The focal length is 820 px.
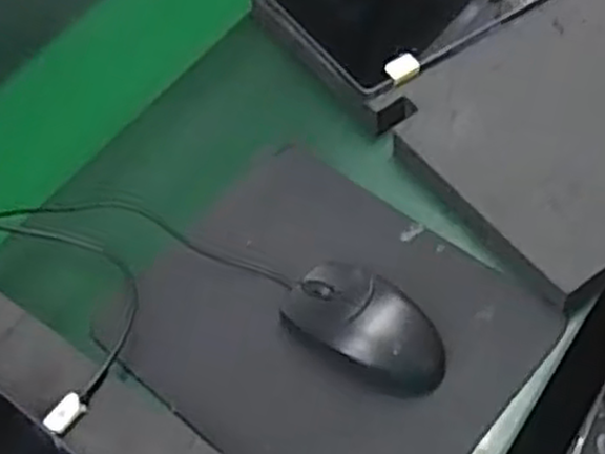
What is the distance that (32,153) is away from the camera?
30.74 inches

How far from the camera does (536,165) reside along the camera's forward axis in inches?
22.49

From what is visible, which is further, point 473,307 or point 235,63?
point 235,63

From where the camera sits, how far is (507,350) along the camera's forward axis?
1.698 feet

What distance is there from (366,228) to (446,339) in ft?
0.359

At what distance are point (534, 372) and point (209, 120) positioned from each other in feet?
1.056

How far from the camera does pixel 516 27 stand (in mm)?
643

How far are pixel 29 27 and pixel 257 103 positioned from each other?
0.388 metres

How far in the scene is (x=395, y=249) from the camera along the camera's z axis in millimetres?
575

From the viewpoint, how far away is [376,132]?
0.632 metres

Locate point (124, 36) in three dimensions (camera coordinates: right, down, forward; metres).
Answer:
(-0.170, -0.184, 0.815)

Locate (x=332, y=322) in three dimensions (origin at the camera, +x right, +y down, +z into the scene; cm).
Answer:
(2.0, 6.1, 53.4)

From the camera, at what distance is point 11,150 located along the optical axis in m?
0.766

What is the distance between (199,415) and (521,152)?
0.285 meters

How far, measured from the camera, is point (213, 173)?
2.089ft

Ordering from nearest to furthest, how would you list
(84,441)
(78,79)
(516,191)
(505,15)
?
1. (84,441)
2. (516,191)
3. (505,15)
4. (78,79)

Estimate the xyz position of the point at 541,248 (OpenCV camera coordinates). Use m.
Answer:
(0.159, 0.014, 0.535)

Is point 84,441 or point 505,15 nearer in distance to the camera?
point 84,441

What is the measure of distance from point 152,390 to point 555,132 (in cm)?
32.8

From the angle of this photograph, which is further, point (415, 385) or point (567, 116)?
point (567, 116)

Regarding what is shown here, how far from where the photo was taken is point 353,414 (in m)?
0.507

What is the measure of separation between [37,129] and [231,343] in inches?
13.73

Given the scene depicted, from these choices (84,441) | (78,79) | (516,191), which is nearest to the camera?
(84,441)
